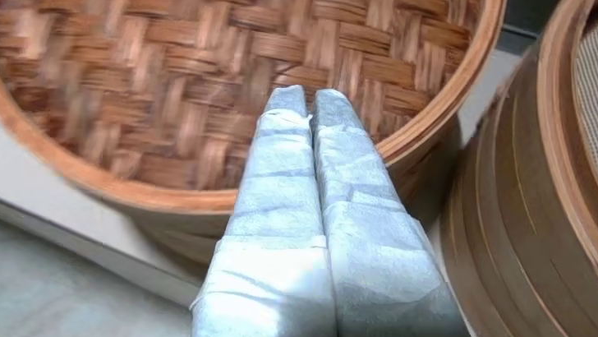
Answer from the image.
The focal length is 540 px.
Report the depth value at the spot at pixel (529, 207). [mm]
237 mm
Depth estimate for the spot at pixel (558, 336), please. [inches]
10.0 in
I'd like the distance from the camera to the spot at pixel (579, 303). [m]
0.222 m
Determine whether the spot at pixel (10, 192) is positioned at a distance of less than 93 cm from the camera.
yes
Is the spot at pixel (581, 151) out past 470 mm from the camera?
no
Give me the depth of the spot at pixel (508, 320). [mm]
299 mm
